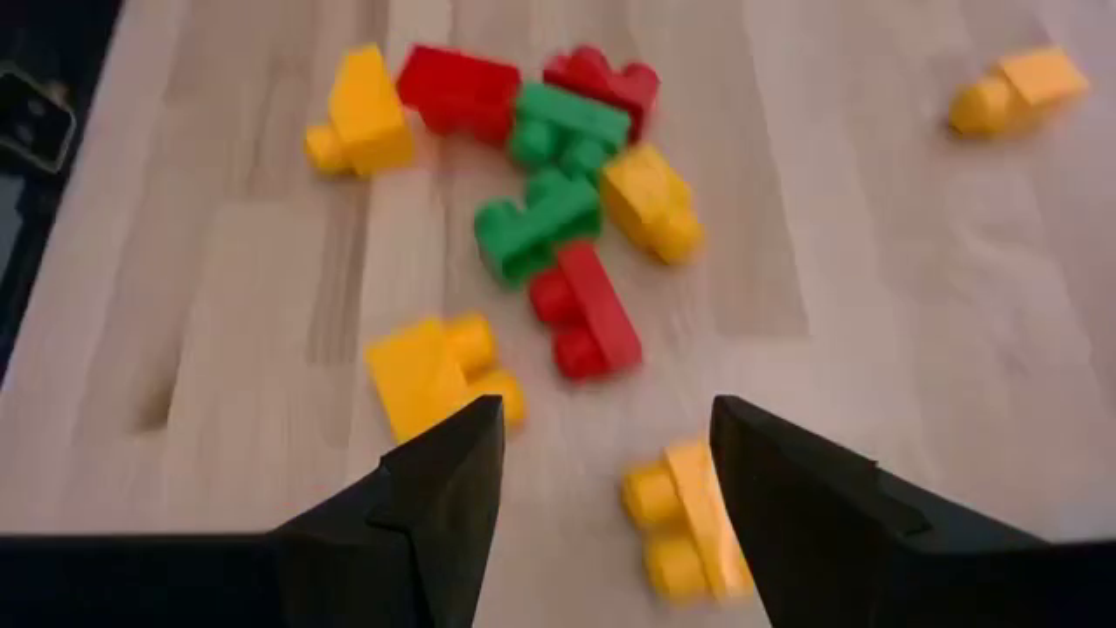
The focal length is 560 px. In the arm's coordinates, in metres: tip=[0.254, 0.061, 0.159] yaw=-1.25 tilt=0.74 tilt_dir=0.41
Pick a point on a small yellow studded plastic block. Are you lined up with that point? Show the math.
Small yellow studded plastic block: pixel (431, 363)
Where the gripper would land if lowered straight down: (609, 488)
Error right in the image ~ -0.080 m
Error up in the image ~ 0.052 m
Image right, in the arm's axes = (cos(yaw), sin(yaw)) = (cos(-1.25), sin(-1.25)) = (0.315, -0.949)
Image up, in the arm's axes = (-sin(yaw), cos(yaw)) = (0.949, 0.315)
Move = error right * image right + error up * image up = -0.080 * (0.315, -0.949) + 0.052 * (0.949, 0.315) = (0.024, 0.092) m
Target = tip + move = (0.254, 0.061) + (0.024, 0.092) = (0.278, 0.153) m
Length of the move = sqrt(0.024**2 + 0.092**2) = 0.095 m
Lined up (within 0.02 m)? 0.095 >= 0.02, so no
